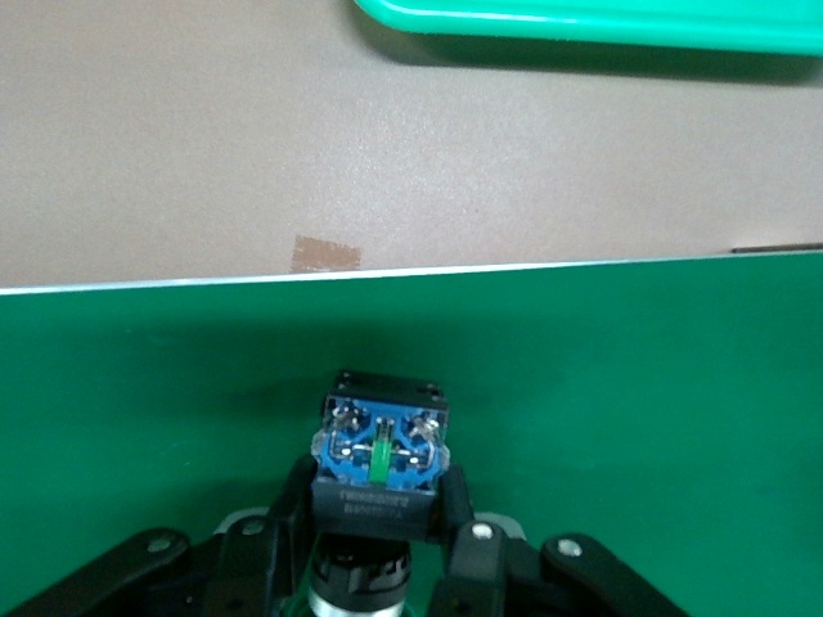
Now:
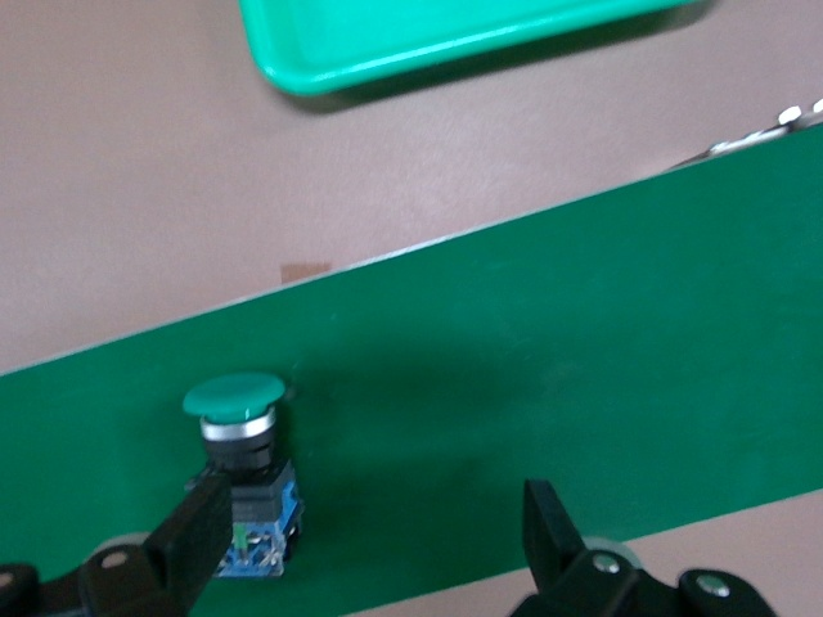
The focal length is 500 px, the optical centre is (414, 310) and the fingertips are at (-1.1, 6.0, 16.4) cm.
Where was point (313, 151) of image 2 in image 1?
[374, 103]
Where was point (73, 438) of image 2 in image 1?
out of view
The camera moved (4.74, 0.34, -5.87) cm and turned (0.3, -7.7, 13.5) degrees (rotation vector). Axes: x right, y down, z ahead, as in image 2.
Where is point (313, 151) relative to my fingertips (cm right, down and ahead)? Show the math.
Match in image 1: (374, 103)
Lens distortion: small
With the camera's turn undone = (374, 103) rotated by (-0.3, 7.7, -13.5) degrees = (394, 115)
Disparity in x = 394 - 313 = 81 px
Pixels from centre = 394 - 414 = -20 px
Depth = (focal length * move right - pixels from centre * move ahead) / disparity = (500 * 4.74 - (-20) * (-5.87)) / 81 = (2370 - 117.4) / 81 = 2252.6 / 81 = 27.8 cm
Right of the camera = (x - centre x) * depth / focal length = (313 - 414) * 27.8 / 500 = -5.6 cm
Down from the camera = (y - centre y) * depth / focal length = (151 - 310) * 27.8 / 500 = -8.8 cm
Offset = (right, down, depth) - fingertips = (-5.6, -8.8, 27.8) - (-1.1, 6.0, 16.4) = (-4.5, -14.8, 11.4) cm
Is that point where the fingertips would close? no
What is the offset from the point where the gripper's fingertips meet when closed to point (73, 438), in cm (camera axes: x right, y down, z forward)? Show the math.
Match in image 1: out of view, so can't triangulate
Estimated depth ≈ 21.9 cm
Right of the camera ≈ -15.2 cm
Down from the camera ≈ 5.7 cm
Offset = (right, down, depth) - fingertips = (-15.2, 5.7, 21.9) - (-1.1, 6.0, 16.4) = (-14.1, -0.3, 5.5) cm
Is that point where the fingertips would close? no
